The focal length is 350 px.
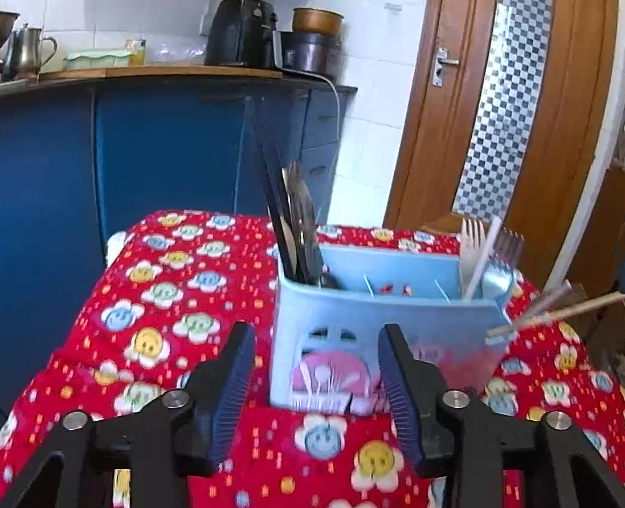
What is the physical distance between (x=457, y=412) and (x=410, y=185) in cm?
158.9

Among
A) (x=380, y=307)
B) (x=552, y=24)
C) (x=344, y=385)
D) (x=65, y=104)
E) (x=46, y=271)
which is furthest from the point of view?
(x=552, y=24)

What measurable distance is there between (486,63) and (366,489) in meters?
1.552

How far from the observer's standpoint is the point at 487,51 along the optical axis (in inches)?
46.08

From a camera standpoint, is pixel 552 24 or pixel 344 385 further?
pixel 552 24

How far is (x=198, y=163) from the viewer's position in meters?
0.844

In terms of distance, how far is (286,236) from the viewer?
0.719 ft

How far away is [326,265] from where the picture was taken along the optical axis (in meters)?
0.260

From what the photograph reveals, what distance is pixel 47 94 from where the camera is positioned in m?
0.416

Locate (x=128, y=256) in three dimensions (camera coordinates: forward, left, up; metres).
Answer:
(0.378, 0.218, -0.005)

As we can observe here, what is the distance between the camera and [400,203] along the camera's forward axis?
161.9 centimetres

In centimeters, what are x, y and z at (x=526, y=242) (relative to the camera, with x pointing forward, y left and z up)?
(141.9, -98.9, 4.5)

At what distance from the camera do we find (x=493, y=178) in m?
1.384

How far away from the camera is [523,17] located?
3.395ft

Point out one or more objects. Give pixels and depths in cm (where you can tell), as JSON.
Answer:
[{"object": "light-blue utensil caddy", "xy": [374, 323]}, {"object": "wooden door", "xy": [515, 90], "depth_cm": 118.9}, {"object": "red smiley cloth", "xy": [191, 306], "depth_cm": 32.7}, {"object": "air fryer", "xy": [242, 29], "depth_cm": 101.8}]

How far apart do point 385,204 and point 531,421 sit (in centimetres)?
165.0

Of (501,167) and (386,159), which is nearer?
(501,167)

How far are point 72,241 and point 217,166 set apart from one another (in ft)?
1.491
